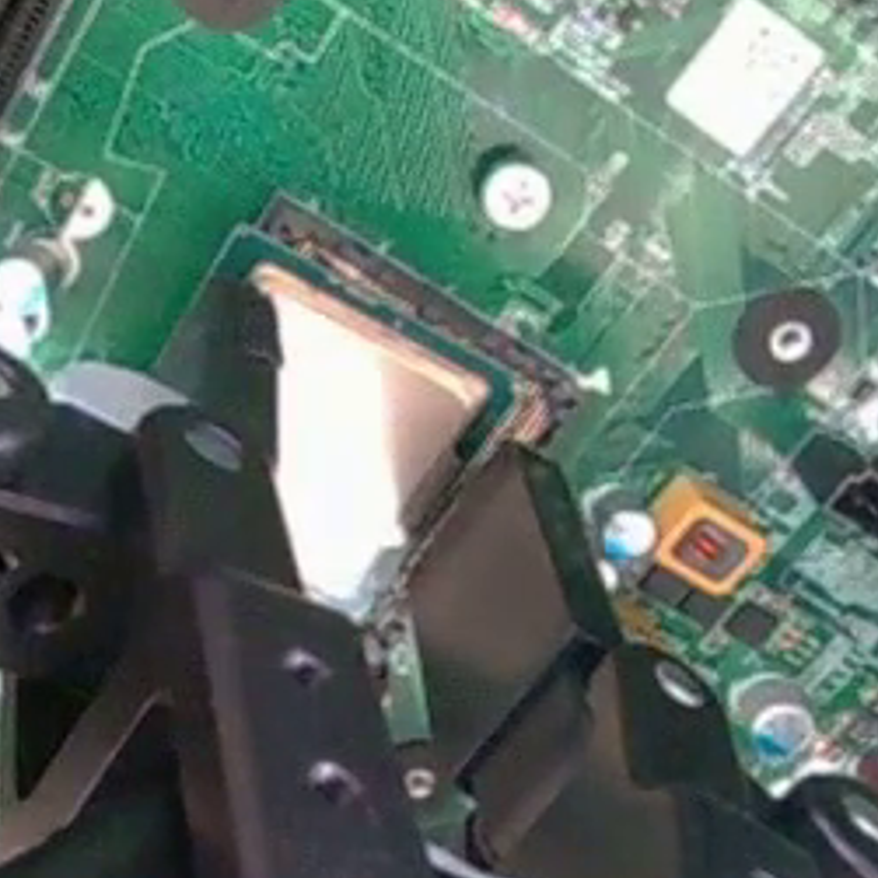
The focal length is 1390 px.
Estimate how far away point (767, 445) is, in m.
0.17
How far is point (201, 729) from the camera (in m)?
0.09
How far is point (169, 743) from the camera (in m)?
0.09
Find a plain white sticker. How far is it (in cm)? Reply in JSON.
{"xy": [753, 64], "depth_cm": 14.4}
